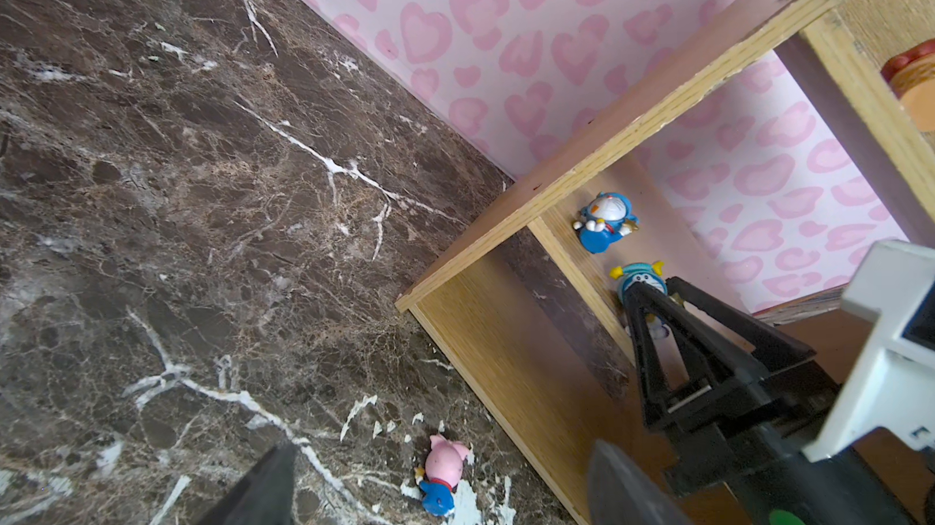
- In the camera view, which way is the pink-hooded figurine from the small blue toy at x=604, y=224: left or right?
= left
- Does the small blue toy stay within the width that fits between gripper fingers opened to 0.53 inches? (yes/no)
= no
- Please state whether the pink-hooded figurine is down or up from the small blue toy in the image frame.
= down
